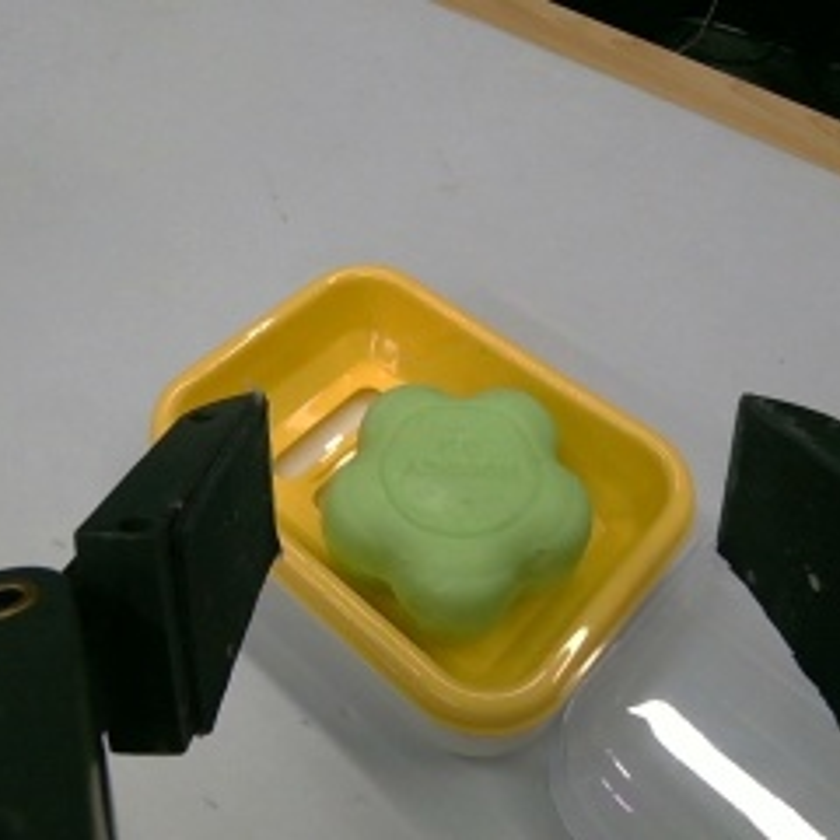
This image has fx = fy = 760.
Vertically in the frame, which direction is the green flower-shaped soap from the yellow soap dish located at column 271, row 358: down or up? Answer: down
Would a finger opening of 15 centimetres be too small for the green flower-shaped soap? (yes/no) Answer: No.
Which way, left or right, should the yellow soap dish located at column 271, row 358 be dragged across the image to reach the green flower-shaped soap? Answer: right
